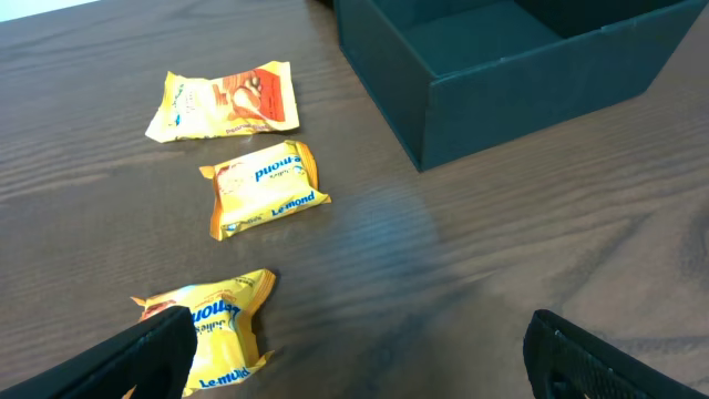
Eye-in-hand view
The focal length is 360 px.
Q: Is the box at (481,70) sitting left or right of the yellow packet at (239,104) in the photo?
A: right
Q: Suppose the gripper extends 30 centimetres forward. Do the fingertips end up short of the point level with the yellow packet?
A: No.
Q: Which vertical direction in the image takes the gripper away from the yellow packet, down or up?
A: down
